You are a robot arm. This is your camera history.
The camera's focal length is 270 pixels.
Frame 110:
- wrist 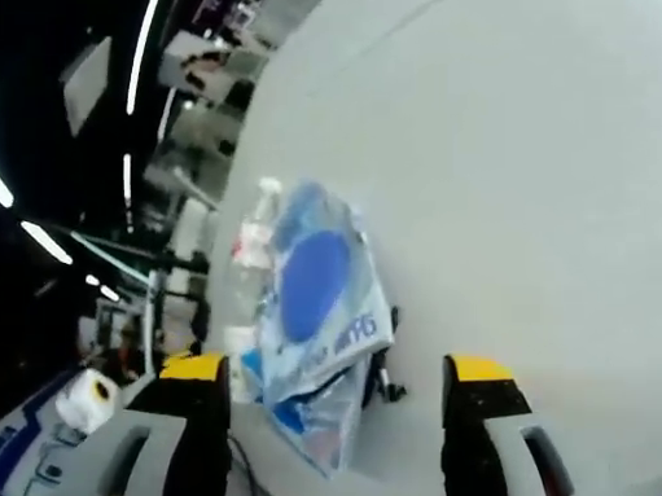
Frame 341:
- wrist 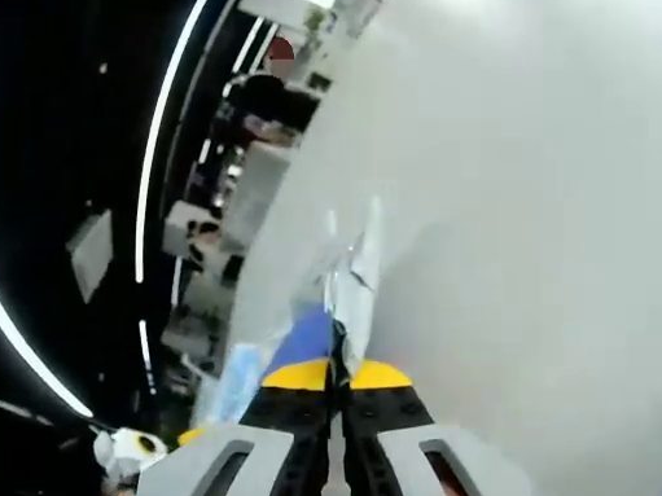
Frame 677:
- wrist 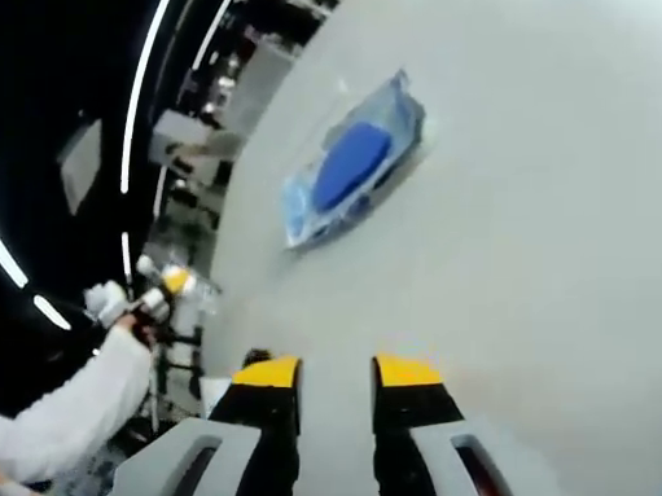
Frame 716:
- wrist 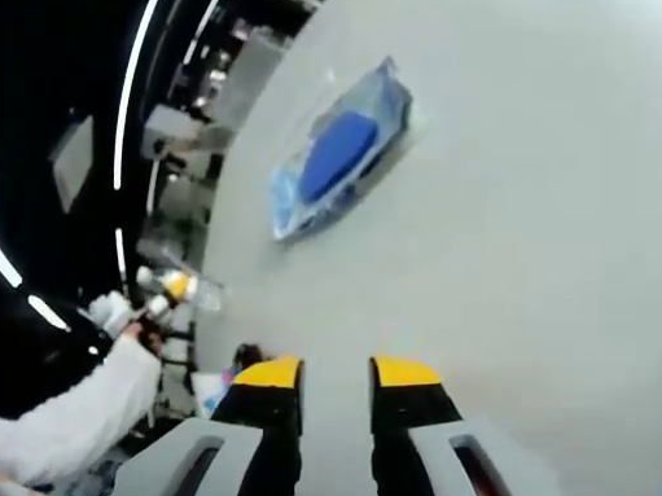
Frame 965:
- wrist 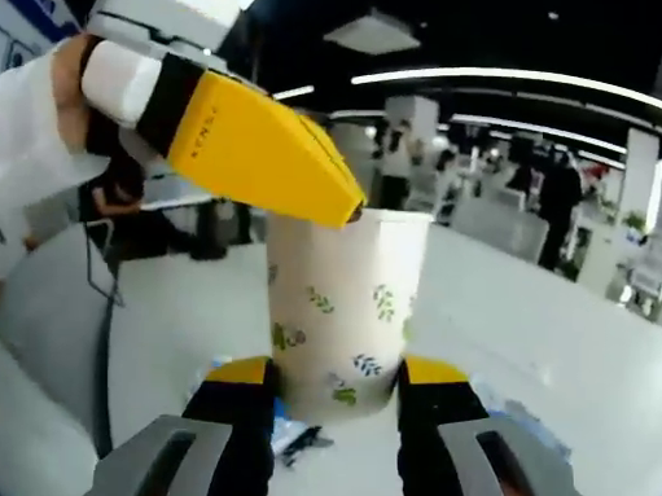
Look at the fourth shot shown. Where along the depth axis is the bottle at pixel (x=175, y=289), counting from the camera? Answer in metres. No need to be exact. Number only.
0.41

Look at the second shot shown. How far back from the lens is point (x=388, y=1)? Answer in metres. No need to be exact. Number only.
0.49

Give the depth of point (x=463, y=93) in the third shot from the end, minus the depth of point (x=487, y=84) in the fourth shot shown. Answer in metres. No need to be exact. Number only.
0.03

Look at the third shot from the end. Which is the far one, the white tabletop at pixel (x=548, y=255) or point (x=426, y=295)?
point (x=426, y=295)

